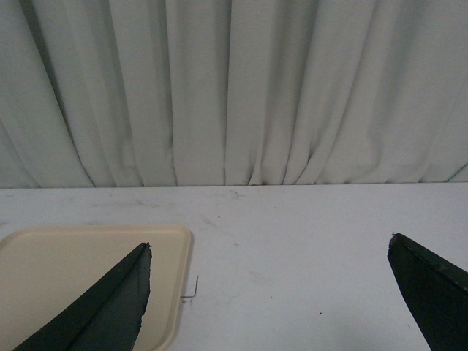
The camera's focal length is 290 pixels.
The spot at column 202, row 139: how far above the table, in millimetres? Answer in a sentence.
It's 117 mm up.
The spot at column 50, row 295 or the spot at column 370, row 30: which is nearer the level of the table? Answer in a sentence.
It's the spot at column 50, row 295.
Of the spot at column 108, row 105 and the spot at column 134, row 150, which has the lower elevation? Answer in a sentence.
It's the spot at column 134, row 150.
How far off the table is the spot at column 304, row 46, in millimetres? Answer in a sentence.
Its height is 275 mm.
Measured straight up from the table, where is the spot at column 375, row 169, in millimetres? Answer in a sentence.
Its height is 42 mm.
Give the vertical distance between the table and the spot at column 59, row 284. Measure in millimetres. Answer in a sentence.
It's 0 mm up.
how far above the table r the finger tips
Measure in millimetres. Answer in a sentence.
The tips are 258 mm up.
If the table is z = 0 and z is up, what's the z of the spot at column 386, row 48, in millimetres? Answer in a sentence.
Its height is 272 mm.
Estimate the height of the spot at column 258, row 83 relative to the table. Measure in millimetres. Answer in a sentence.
It's 223 mm up.
